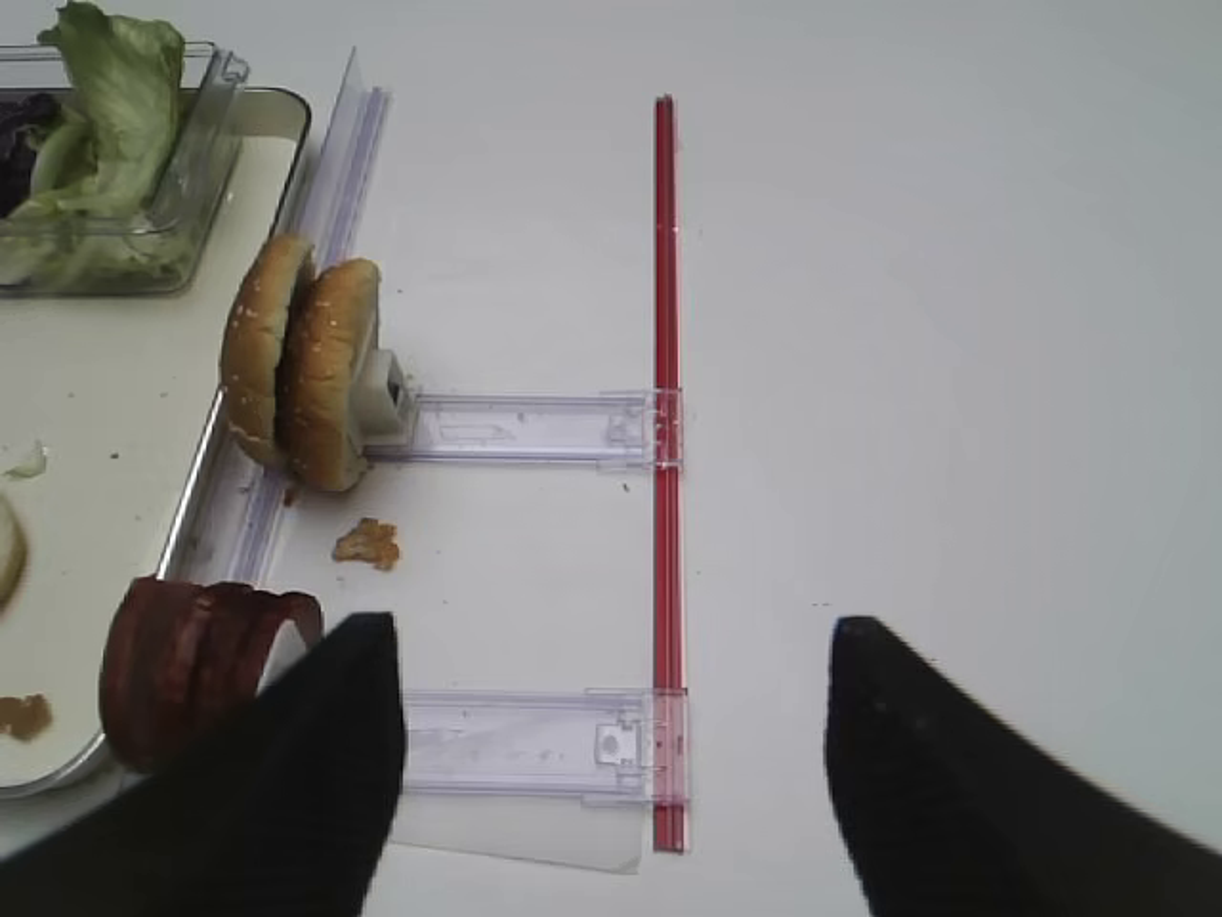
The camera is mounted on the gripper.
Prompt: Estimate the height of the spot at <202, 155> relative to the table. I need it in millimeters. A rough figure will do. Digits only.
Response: 30

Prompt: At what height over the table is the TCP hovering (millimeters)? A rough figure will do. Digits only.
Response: 214

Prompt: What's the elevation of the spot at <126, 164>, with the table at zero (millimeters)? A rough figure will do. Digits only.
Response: 39

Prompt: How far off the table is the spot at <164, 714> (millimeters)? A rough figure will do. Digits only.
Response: 55

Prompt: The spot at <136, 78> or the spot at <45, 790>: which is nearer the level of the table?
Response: spot at <45, 790>

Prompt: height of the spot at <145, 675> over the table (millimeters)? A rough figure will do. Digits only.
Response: 62

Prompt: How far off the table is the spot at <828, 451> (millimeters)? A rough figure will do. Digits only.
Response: 0

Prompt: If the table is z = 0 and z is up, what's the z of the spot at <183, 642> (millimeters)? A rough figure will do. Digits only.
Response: 60

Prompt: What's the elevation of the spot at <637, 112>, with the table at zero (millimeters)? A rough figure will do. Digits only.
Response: 0

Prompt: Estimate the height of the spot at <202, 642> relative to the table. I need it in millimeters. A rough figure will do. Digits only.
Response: 58

